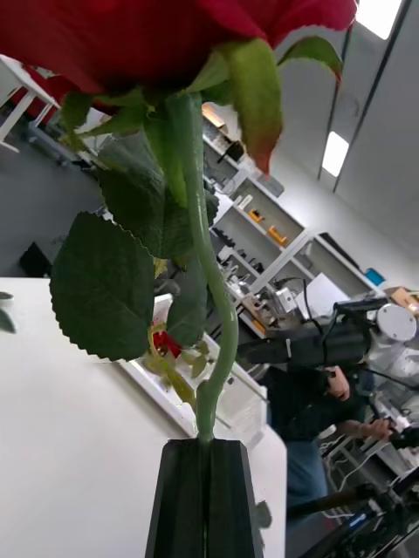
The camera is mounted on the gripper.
How far back from the lens is point 400,48?
(A) 5.5 ft
(B) 12.9 ft
(C) 8.4 ft
(C)
Please report the distance between the lens and point 110,422.
(A) 3.4 ft
(B) 0.5 ft
(C) 1.8 ft
(D) 1.0 ft
(C)
As seen in the photo, which lies farther from the camera: point 389,262 or point 370,475?
(A) point 389,262
(B) point 370,475
(A)
Which of point 328,195 and point 359,446 is at the greater distance from the camera?
(A) point 359,446
(B) point 328,195
(B)
Would point 345,42 be more than 5 ft from the camera in this shot?
(A) No
(B) Yes
(B)
How far would I have to move to get from point 345,42 to point 400,48 in a straight line?
(A) 1.8 ft
(B) 2.6 ft
(A)
